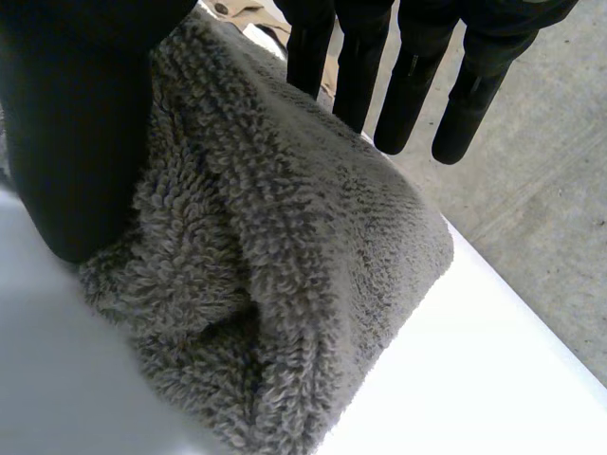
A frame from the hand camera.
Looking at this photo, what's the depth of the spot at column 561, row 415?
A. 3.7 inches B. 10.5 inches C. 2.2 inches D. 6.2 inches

B.

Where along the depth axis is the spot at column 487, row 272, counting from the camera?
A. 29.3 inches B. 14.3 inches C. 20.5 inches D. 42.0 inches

C.

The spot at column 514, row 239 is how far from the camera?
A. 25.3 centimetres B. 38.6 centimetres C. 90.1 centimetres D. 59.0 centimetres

D.

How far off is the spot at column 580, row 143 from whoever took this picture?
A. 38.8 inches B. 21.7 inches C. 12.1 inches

B.

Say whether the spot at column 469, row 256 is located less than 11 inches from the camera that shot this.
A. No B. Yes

A.

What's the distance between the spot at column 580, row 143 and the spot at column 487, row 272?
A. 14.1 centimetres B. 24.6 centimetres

B.

